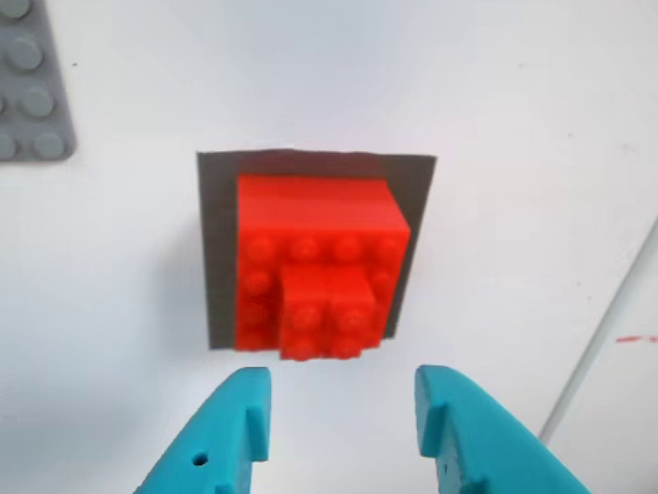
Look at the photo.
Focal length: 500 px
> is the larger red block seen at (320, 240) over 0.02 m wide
Yes.
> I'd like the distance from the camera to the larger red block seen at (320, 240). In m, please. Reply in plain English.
The photo places the larger red block seen at (320, 240) at a depth of 0.089 m.
